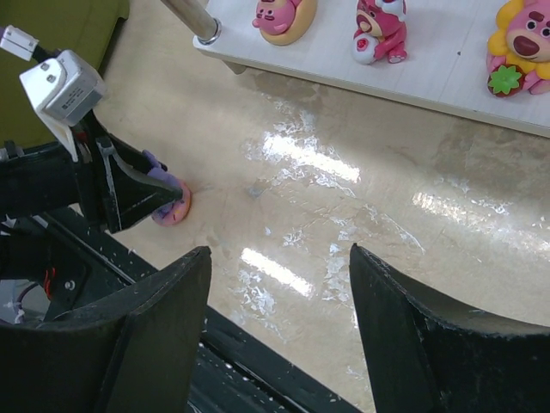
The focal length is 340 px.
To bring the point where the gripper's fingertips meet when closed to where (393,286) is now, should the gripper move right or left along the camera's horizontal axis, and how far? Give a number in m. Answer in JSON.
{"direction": "right", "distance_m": 0.033}

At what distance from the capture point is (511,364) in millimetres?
49

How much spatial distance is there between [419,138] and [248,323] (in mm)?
258

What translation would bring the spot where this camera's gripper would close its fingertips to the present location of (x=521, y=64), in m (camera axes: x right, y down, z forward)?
(0.153, -0.111, 0.062)

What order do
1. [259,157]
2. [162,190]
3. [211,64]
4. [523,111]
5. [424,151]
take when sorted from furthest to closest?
1. [211,64]
2. [259,157]
3. [162,190]
4. [424,151]
5. [523,111]

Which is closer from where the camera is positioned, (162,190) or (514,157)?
(514,157)

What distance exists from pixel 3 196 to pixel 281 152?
255 millimetres

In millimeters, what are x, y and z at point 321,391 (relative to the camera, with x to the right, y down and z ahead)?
(39, 173, 324)

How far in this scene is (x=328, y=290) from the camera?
33.5 cm

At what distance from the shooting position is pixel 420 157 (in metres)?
0.32

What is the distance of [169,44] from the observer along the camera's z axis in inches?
18.79

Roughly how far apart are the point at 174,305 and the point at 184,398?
3.6cm

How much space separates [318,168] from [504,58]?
184 mm

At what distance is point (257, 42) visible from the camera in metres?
0.33

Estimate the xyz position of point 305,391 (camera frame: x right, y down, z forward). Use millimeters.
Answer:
(23, 176, 331)

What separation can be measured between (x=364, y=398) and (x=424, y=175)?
212 mm

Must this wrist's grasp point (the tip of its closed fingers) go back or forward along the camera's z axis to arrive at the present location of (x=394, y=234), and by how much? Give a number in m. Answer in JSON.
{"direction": "forward", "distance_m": 0.166}

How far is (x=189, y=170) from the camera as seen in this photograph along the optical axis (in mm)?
430

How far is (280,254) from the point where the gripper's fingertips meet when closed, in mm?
214

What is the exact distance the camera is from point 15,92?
42.0 centimetres

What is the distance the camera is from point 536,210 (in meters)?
0.27

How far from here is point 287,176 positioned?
1.217ft

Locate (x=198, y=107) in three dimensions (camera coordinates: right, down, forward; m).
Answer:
(-0.109, -0.136, 0.439)

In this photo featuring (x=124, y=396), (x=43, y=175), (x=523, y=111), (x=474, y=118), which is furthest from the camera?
(x=43, y=175)

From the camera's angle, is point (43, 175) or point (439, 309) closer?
point (439, 309)

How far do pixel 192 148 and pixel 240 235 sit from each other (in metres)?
0.14

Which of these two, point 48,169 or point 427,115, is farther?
point 427,115
